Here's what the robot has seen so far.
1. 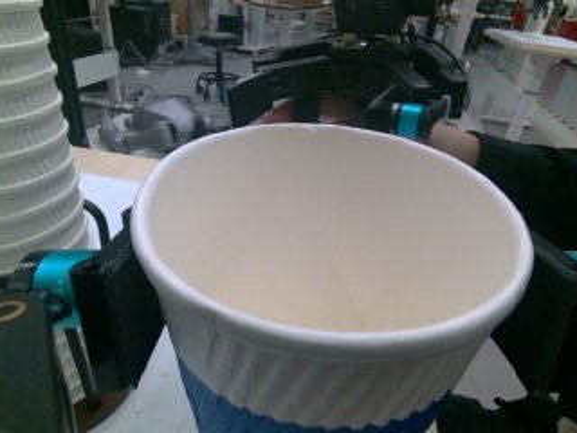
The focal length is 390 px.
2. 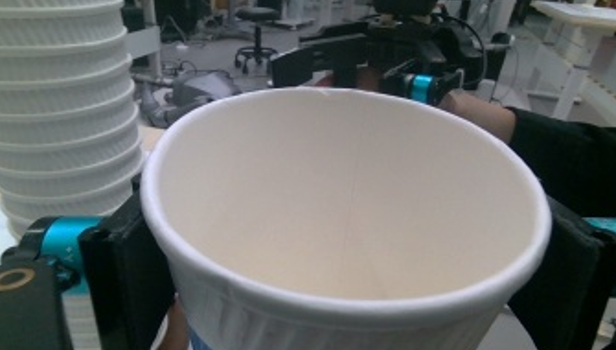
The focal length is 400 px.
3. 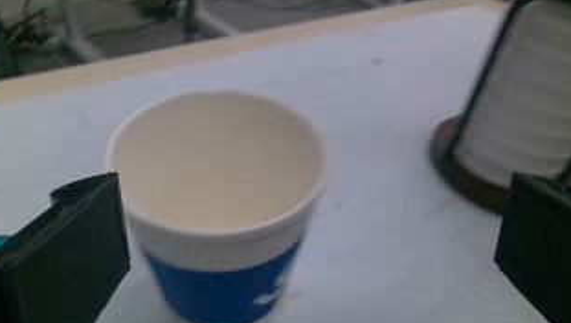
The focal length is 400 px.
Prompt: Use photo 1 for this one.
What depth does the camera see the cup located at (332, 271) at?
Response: Around 10.9 centimetres.

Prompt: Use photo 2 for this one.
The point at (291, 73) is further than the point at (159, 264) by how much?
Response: The point at (291, 73) is farther by 19.5 centimetres.

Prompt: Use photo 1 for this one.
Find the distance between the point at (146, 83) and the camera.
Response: Roughly 301.9 centimetres from the viewpoint.

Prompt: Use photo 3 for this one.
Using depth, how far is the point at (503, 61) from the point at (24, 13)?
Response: 219.2 centimetres

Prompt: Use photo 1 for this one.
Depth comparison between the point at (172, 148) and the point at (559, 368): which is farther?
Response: The point at (172, 148) sits farther back.

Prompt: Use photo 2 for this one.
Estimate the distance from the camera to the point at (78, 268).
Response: Around 6.9 centimetres.

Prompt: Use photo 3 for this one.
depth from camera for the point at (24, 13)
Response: Close to 184.4 centimetres.

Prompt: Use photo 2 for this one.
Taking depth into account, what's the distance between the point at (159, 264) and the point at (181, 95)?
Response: The distance is about 214.6 centimetres.

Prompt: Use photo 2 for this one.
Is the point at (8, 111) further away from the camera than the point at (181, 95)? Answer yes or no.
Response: No

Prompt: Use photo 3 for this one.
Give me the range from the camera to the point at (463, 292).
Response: That's 21.0 centimetres.

